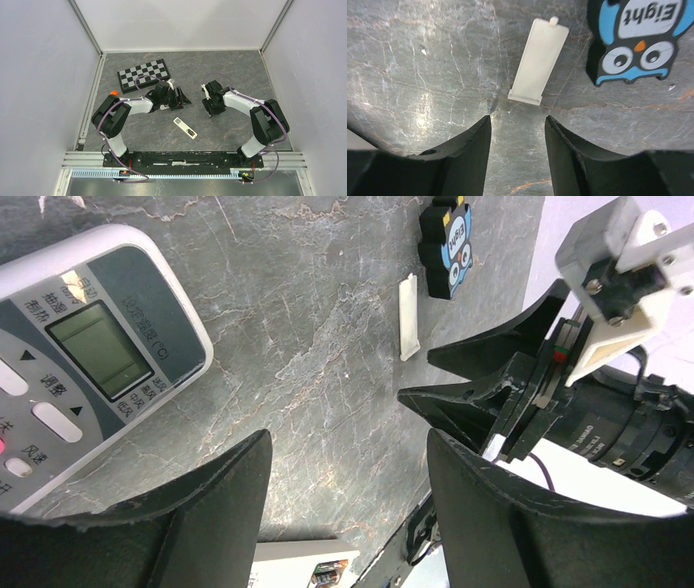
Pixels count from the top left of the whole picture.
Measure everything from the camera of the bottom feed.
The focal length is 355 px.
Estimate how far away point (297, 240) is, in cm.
16.7
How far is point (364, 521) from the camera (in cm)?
31.9
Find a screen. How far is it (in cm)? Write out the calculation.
Pixel: (82, 351)
Edge pixels: (73, 313), (126, 386)
Apparent size = √((126 − 73)² + (386 − 313)²) = 90 px
Real size ≈ 2.5 cm
Depth = focal length × real size ÷ apparent size = 355 × 2.5 ÷ 90 = 9.9 cm
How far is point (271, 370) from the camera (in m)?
0.18
